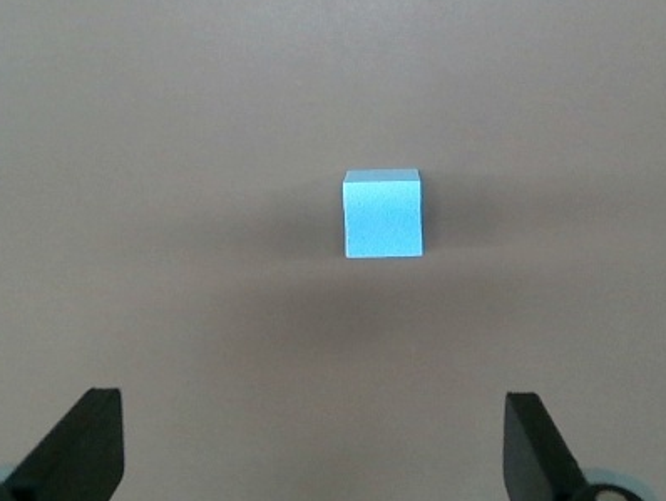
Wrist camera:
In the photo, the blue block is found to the right of the gripper.
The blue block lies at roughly 19.7 inches from the camera.
